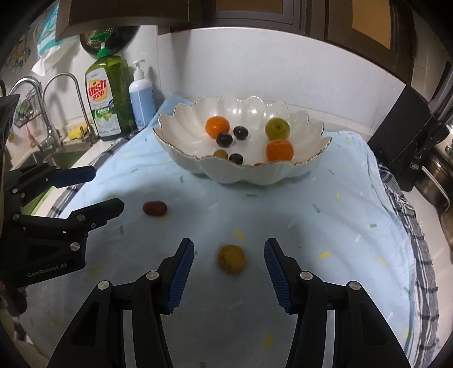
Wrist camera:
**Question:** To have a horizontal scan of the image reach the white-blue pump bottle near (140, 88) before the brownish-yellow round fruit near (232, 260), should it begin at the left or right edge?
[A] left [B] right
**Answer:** A

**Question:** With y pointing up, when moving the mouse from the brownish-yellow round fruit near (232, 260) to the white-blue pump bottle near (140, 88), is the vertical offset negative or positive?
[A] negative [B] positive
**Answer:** B

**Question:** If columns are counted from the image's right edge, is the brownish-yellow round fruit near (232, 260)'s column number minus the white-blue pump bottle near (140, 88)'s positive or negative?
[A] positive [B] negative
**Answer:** B

